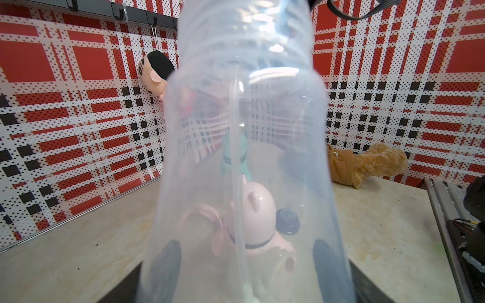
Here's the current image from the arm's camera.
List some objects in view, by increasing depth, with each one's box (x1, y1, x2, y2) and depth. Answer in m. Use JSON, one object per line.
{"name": "metal hook", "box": [114, 1, 129, 23], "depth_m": 0.420}
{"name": "doll head mask", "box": [138, 50, 175, 99], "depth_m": 0.456}
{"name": "brown plush toy", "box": [327, 143, 407, 189], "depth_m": 0.490}

